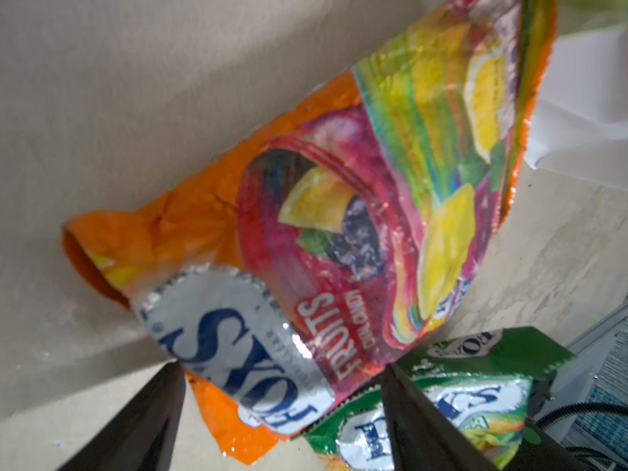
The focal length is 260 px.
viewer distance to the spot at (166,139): 73 millimetres
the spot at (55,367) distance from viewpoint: 79 millimetres
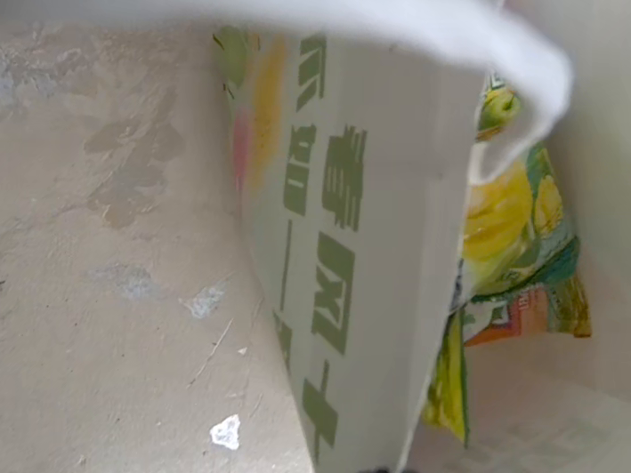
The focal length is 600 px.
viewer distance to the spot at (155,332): 341 millimetres
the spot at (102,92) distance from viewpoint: 325 millimetres
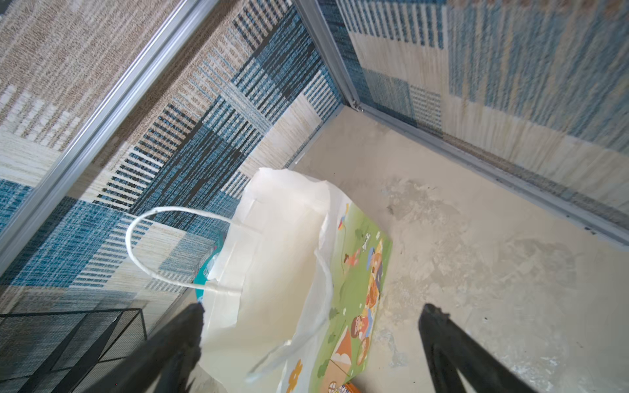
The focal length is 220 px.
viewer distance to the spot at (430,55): 344 millimetres
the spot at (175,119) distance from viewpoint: 451 millimetres
